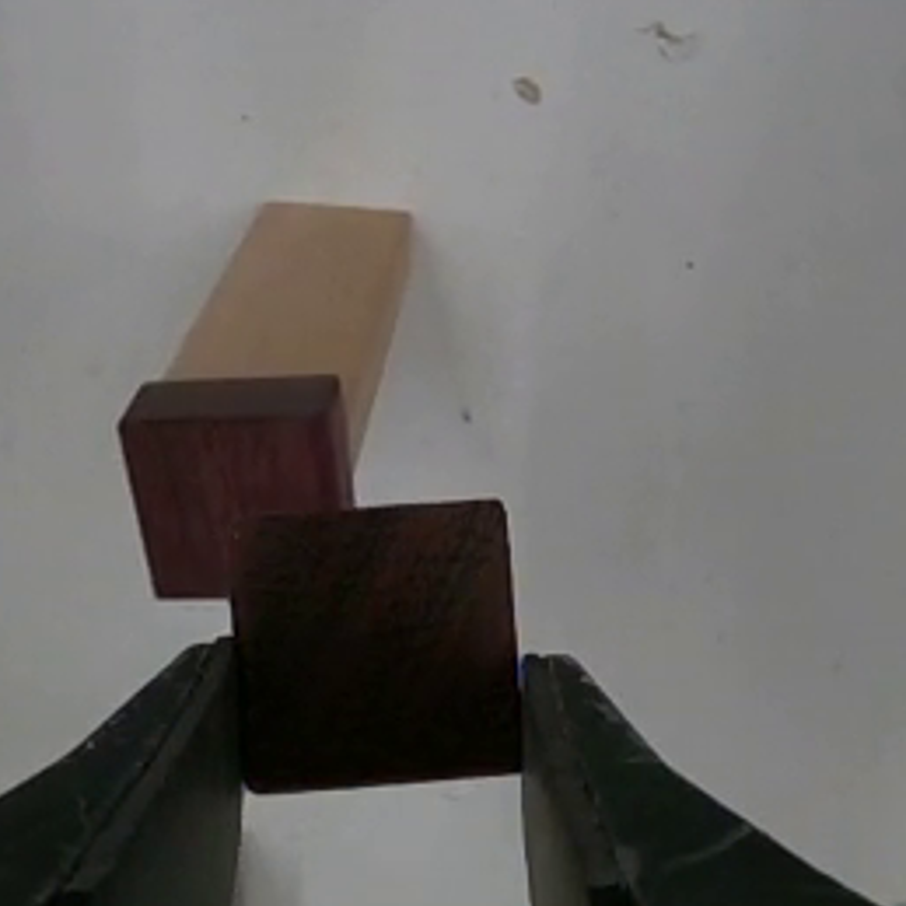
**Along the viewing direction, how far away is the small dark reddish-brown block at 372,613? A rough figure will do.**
14 cm.

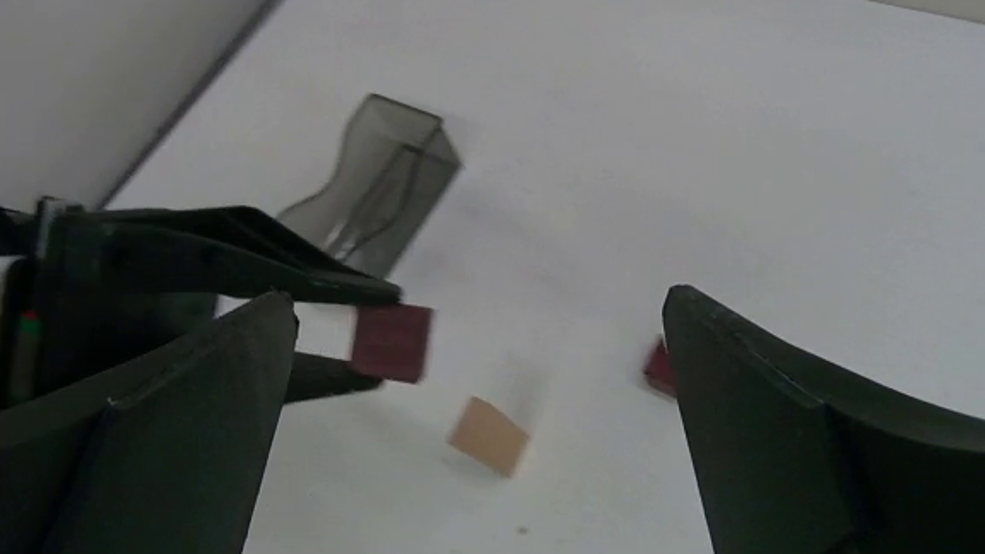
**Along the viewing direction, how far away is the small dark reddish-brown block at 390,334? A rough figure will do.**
27 cm.

